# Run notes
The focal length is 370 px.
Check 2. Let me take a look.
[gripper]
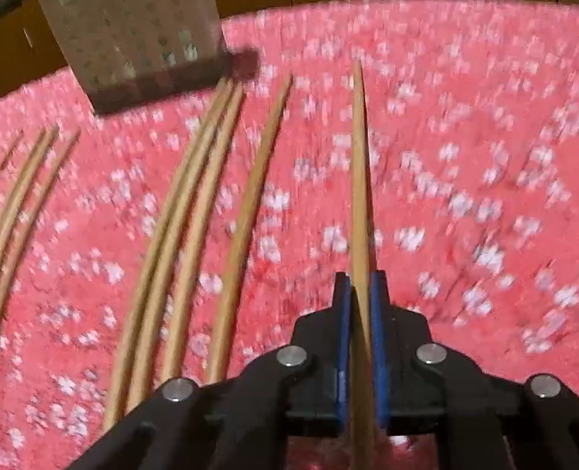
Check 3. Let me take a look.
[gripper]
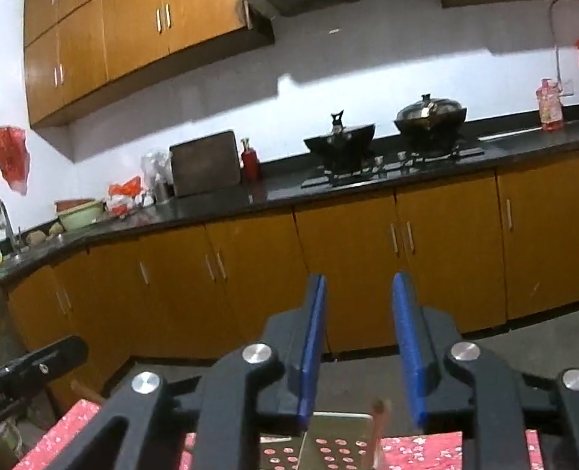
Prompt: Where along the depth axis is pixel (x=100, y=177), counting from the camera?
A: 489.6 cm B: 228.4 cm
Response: B: 228.4 cm

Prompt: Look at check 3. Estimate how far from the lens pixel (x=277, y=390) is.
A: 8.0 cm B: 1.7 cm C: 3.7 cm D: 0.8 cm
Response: A: 8.0 cm

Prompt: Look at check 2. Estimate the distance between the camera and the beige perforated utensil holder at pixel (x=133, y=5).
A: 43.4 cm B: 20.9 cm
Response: B: 20.9 cm

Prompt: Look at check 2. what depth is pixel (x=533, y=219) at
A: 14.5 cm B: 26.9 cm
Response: A: 14.5 cm

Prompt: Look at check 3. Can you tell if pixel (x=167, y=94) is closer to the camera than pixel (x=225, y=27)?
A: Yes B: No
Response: B: No

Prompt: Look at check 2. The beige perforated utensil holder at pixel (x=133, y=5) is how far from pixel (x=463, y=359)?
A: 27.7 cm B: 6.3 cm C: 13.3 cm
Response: A: 27.7 cm

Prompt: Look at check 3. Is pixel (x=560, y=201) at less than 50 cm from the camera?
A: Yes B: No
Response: B: No

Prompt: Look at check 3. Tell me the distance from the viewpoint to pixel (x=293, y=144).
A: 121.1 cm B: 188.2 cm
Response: B: 188.2 cm

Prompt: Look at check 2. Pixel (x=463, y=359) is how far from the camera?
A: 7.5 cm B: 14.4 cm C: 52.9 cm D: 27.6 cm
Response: A: 7.5 cm

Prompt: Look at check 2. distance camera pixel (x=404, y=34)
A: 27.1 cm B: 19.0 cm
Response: A: 27.1 cm

